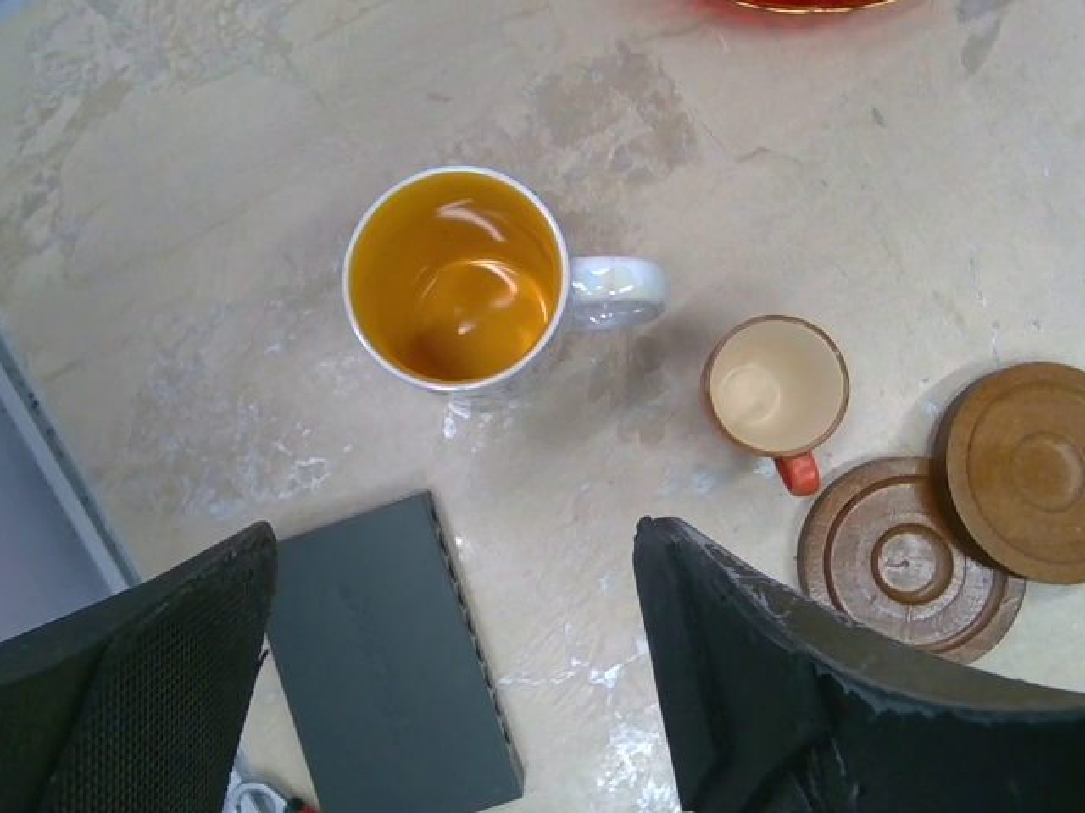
<question>Should a person facing the camera turn right to look at the brown saucer at (1046, 447)?</question>
<answer>No.</answer>
<question>Which half of the photo could be discarded by mistake without losing the mug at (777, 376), left or right?</question>
<answer>Left.</answer>
